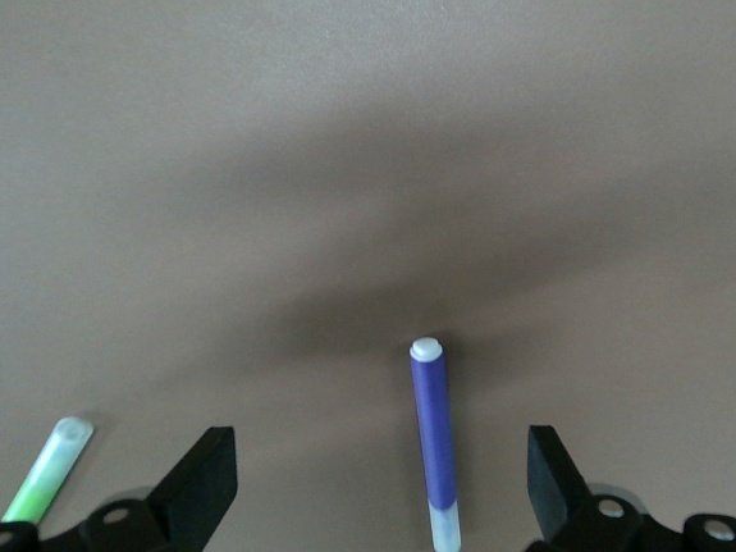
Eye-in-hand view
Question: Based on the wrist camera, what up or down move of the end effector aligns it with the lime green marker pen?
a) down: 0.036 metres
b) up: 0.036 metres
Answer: a)

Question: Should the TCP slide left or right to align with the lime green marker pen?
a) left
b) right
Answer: a)

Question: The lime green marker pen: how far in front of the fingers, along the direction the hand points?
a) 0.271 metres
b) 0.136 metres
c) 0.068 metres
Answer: c)

